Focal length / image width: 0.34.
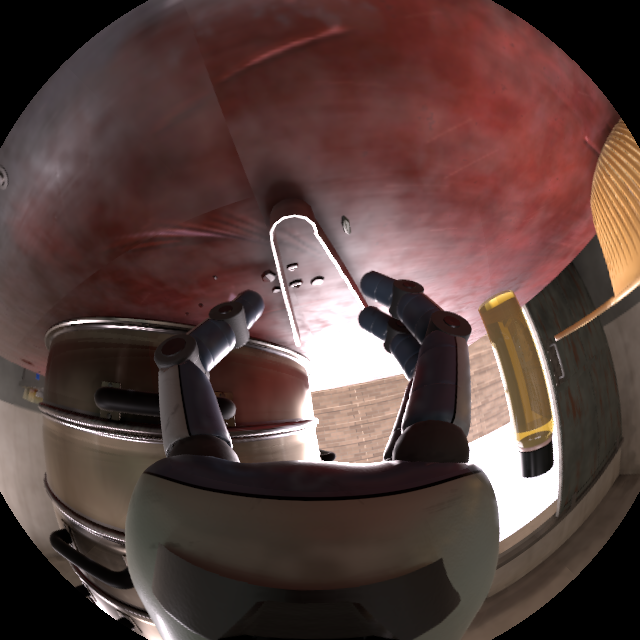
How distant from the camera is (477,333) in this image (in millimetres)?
464

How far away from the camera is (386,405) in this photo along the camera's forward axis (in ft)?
12.67

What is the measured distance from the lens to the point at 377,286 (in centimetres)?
11.0

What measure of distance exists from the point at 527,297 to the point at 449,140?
0.42m

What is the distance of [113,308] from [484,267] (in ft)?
1.28

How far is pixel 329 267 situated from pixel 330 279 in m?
0.02

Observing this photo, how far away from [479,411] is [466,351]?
5126 millimetres

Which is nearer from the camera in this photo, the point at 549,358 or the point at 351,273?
the point at 351,273

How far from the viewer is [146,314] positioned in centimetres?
17.3

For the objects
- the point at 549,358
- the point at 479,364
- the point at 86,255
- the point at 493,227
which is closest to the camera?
the point at 86,255

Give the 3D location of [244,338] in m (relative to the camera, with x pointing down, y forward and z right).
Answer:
(0.010, 0.108, -0.039)

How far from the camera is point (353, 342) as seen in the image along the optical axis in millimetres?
340

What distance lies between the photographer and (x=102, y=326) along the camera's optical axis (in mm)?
157

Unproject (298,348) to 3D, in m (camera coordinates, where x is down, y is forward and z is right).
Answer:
(0.043, 0.326, -0.032)

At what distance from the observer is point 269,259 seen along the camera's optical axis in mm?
145

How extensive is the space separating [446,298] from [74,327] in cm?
46.9

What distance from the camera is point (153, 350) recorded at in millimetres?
179

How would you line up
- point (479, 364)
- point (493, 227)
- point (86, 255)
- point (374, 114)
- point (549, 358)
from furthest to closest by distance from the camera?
1. point (479, 364)
2. point (549, 358)
3. point (493, 227)
4. point (86, 255)
5. point (374, 114)

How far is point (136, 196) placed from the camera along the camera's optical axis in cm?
7.3

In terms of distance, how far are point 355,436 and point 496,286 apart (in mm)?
4145

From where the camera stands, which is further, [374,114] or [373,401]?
[373,401]

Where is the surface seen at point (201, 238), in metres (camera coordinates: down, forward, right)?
(-0.050, 0.114, -0.073)

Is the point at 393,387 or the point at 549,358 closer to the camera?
the point at 549,358
